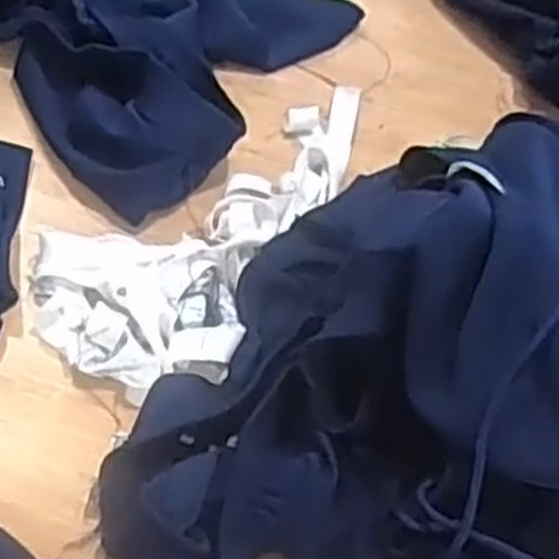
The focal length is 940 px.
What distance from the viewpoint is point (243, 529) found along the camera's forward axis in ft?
1.651

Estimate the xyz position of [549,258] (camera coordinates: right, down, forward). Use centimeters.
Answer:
(13.6, -1.0, 49.7)

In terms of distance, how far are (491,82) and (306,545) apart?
0.479 meters

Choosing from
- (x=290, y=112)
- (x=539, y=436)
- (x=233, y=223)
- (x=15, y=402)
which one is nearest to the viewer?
(x=539, y=436)

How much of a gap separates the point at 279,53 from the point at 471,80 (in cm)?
16.7

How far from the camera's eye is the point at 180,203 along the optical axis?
704 millimetres

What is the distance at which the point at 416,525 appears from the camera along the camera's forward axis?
0.493m

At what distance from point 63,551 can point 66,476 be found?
0.047 m

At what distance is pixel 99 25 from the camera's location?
760 millimetres

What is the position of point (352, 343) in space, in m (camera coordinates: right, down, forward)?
(0.041, 0.037, 0.543)

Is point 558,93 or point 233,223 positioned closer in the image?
point 233,223

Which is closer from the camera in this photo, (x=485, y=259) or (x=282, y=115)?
(x=485, y=259)

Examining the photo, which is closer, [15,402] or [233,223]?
[15,402]

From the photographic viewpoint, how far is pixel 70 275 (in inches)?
24.72

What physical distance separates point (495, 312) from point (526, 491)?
91 mm

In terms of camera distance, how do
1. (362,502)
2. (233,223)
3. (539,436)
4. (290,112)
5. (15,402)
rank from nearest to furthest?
1. (539,436)
2. (362,502)
3. (15,402)
4. (233,223)
5. (290,112)

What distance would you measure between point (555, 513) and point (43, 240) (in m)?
0.373

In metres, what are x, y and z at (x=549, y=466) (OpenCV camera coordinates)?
(0.129, 0.091, 0.465)

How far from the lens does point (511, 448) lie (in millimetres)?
475

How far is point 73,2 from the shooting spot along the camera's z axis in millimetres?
769

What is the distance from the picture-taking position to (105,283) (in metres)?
0.608

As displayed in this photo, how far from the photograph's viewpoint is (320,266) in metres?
0.621

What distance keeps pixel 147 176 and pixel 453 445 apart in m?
0.300
